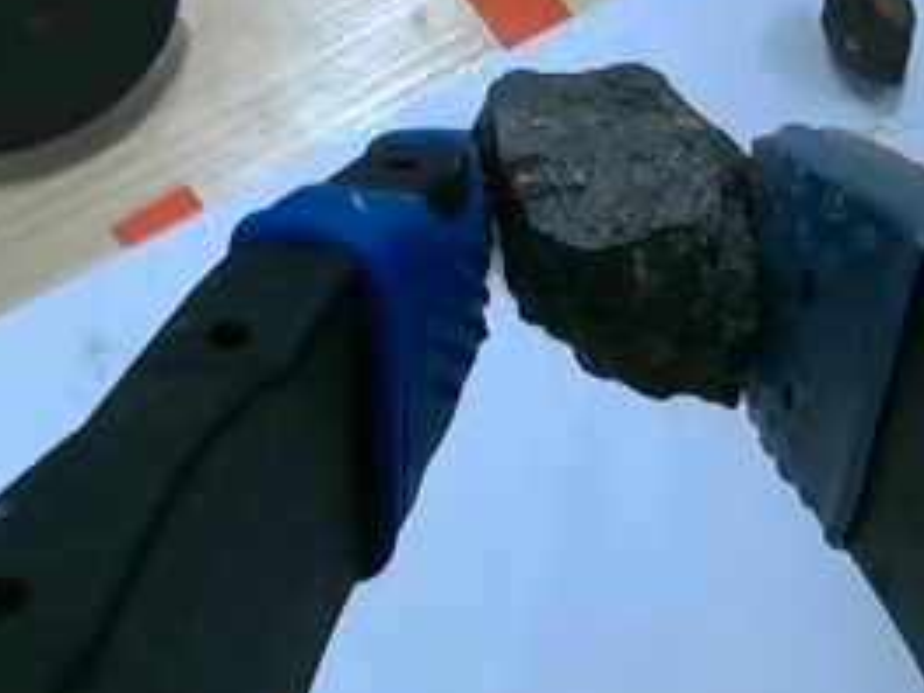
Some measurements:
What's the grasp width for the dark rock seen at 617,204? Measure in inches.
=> 1
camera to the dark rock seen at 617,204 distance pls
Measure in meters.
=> 0.15
